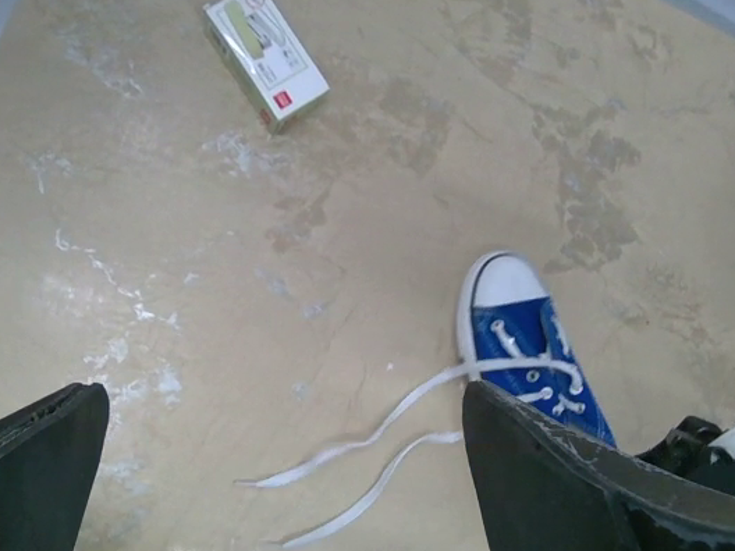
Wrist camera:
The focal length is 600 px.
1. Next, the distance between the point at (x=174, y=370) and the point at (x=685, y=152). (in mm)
568
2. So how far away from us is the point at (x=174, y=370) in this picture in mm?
482
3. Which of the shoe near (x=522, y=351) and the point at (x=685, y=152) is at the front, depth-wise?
shoe near (x=522, y=351)
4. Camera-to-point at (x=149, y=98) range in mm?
502
